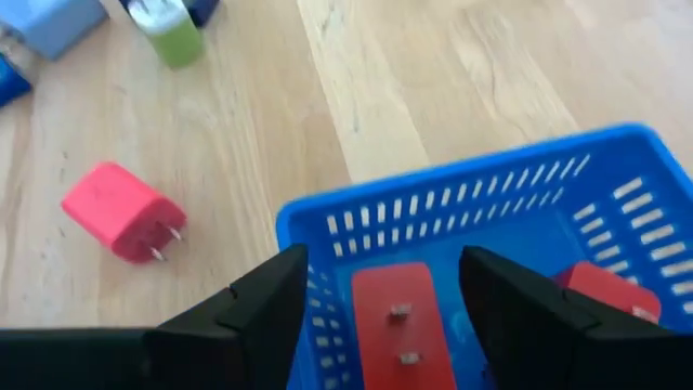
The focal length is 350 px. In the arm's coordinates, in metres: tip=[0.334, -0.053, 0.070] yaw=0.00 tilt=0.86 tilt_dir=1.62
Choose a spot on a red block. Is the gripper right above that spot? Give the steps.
Red block: at (391, 286)
Spot straight below the gripper: (381, 266)
Gap right in the picture ≈ 0.003 m
Gap up in the picture ≈ -0.007 m
Picture right, in the arm's axes = (cos(yaw), sin(yaw)) = (cos(0.00), sin(0.00)) = (1.000, 0.000)
Picture up, in the arm's axes = (-sin(yaw), cos(yaw)) = (0.000, 1.000)
Move = gap right · picture right + gap up · picture up = 0.003 · (1.000, 0.000) + (-0.007) · (0.000, 1.000) = (0.003, -0.007) m
Goal = tip + move = (0.334, -0.053) + (0.003, -0.007) = (0.337, -0.060) m
Length of the move = √(0.003² + (-0.007)²) = 0.008 m
Lined up (within 0.02 m)? 0.008 < 0.02, so yes
